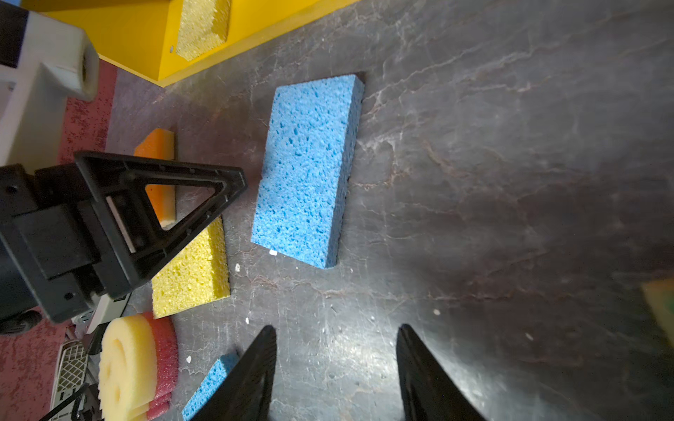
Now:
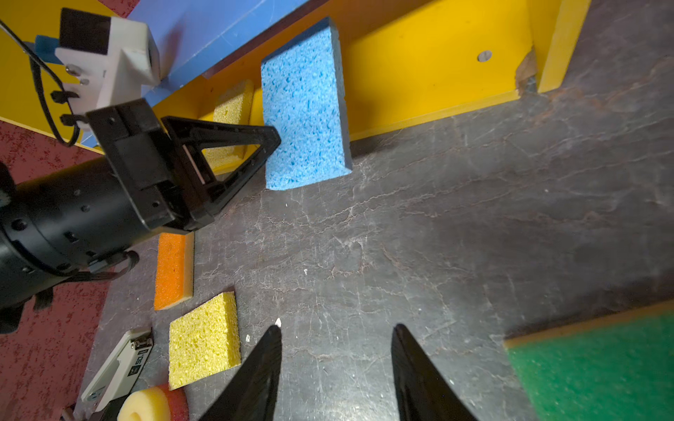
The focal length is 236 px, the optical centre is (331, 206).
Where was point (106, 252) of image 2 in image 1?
moved
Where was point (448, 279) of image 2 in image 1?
[540, 187]
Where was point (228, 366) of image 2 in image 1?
[213, 298]
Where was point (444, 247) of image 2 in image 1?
[538, 138]
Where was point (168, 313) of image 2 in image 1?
hidden
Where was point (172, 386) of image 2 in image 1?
[156, 315]
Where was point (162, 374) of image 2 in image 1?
[148, 301]
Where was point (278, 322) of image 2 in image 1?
[273, 251]
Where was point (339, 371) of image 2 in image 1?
[353, 311]
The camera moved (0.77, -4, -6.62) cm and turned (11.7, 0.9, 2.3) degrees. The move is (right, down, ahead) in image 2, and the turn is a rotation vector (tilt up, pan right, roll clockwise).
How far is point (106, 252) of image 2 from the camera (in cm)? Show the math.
Match in image 1: it moved, so can't triangulate
Depth ≈ 14.3 cm
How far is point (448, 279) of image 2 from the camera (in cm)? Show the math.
Match in image 1: (540, 187)
Lens distortion: small
With the camera's turn undone = (540, 187) rotated by (-11.7, -0.9, -2.3) degrees = (534, 227)
Disparity in x = 534 - 448 = 86 px
Pixels from centre = 534 - 331 = 203 px
Depth = (focal length · move right - pixels from centre · move ahead) / disparity = (236 · 0.77 - 203 · (-6.62)) / 86 = (181.72 - (-1343.86)) / 86 = 1525.58 / 86 = 17.7 cm
